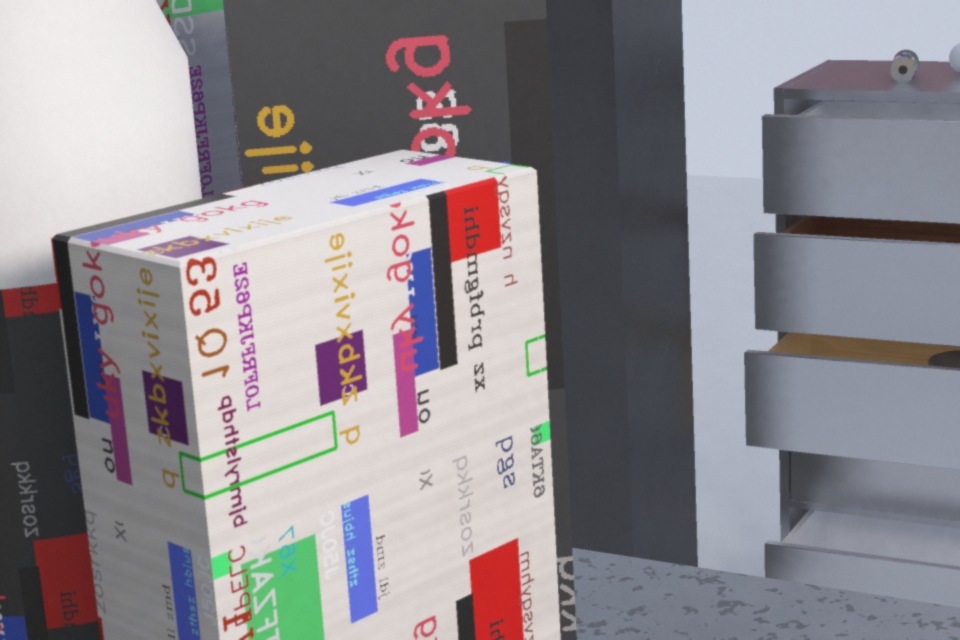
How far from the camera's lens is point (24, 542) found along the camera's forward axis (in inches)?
14.60

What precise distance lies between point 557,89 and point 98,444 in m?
1.722

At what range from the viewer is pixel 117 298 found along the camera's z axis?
0.326 meters

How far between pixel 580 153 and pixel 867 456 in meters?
0.540

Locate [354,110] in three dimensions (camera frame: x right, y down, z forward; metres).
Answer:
(-0.028, -0.047, 0.415)

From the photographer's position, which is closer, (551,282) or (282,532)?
(282,532)

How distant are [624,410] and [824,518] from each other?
24.88 inches

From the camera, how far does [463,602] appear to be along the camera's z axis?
0.374 m

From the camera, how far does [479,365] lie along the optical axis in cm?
36.6

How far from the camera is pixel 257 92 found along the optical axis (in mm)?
411

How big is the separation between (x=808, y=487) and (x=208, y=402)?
7.339 feet

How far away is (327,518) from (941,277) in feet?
6.357

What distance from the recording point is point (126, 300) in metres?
0.324

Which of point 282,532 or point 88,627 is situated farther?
point 88,627

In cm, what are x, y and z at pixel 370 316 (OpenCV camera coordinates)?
(-2.0, -0.1, 34.3)

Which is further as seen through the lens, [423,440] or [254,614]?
[423,440]

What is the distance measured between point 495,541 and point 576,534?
1.819 meters

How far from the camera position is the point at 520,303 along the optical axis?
1.221 feet

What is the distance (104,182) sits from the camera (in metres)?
0.360

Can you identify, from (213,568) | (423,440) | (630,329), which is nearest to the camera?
(213,568)

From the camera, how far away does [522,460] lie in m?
0.380

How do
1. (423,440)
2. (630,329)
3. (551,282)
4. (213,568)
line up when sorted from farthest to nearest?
(630,329)
(551,282)
(423,440)
(213,568)

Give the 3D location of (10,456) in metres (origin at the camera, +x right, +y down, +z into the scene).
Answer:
(-0.092, 0.027, 0.366)
